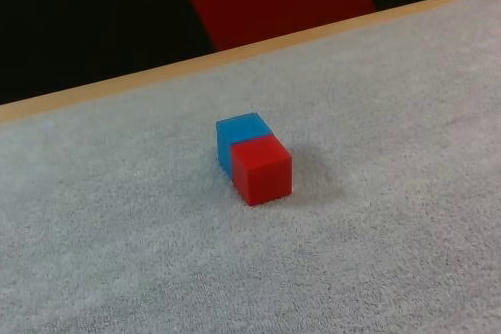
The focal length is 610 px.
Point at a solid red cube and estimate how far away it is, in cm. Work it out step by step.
Location: (262, 163)
Endpoints: (254, 139), (270, 200)
Span in pixels = √((270 - 254)² + (200 - 139)²) = 63 px
True span ≈ 5.3 cm
Distance from the camera = focal length · true span / span in pixels = 610 · 5.3 / 63 = 51.3 cm
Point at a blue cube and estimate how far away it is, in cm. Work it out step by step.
Location: (248, 126)
Endpoints: (217, 157), (256, 113)
Span in pixels = √((256 - 217)² + (157 - 113)²) = 59 px
True span ≈ 5.2 cm
Distance from the camera = focal length · true span / span in pixels = 610 · 5.2 / 59 = 53.8 cm
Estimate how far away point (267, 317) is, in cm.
42.3
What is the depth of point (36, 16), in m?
0.95
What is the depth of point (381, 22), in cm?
76.1
